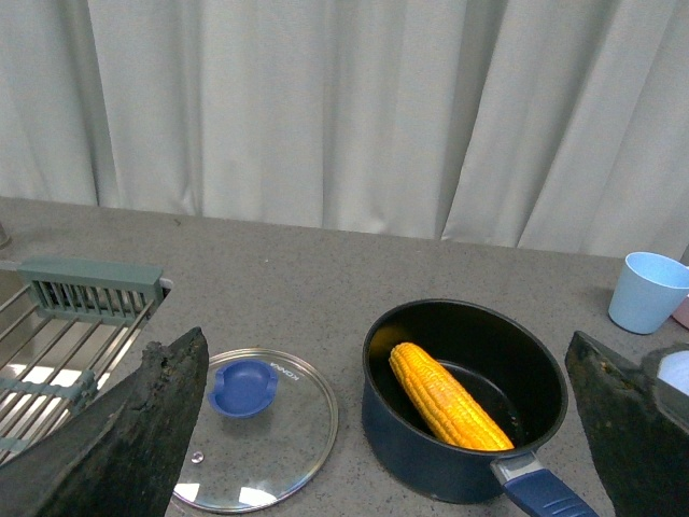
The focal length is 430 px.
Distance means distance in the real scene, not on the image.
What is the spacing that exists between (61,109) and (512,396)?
729mm

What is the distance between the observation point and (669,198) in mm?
636

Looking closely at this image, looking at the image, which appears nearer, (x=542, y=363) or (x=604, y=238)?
(x=542, y=363)

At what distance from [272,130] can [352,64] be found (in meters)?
0.14

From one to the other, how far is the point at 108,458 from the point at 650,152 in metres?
0.74

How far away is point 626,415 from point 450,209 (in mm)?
617

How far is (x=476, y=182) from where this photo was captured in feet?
2.08

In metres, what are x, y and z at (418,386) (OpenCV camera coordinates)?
(0.066, 0.107, 0.381)

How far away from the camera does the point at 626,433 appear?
3.14 inches

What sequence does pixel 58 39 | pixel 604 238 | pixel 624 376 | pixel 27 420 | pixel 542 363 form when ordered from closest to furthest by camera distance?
1. pixel 624 376
2. pixel 542 363
3. pixel 27 420
4. pixel 58 39
5. pixel 604 238

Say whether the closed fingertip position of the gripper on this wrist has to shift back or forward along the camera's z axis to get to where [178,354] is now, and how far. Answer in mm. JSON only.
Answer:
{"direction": "back", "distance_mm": 17}

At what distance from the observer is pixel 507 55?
1.743ft

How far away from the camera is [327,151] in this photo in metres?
0.65

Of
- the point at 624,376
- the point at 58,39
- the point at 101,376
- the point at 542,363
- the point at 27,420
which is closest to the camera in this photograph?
the point at 624,376

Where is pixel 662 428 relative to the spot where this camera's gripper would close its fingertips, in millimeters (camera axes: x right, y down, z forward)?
(44, 9, -30)

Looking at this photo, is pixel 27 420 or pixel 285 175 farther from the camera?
pixel 285 175

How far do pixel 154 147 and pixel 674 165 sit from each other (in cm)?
76.6

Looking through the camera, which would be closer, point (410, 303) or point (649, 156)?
point (410, 303)

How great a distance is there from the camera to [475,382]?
0.45 meters

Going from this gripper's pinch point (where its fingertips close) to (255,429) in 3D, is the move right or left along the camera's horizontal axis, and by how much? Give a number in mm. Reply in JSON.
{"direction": "left", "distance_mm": 91}

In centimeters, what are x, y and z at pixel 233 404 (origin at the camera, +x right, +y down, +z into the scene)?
(-9.3, 11.6, 35.8)

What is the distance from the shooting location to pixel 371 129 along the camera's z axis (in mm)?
621

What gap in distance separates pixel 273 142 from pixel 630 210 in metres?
0.55

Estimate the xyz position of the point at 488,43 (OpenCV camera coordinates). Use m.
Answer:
(0.187, -0.288, 0.553)

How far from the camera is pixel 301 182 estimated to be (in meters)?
0.67

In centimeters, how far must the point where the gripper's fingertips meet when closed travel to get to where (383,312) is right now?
44.7

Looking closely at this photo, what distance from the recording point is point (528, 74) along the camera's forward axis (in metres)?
0.55
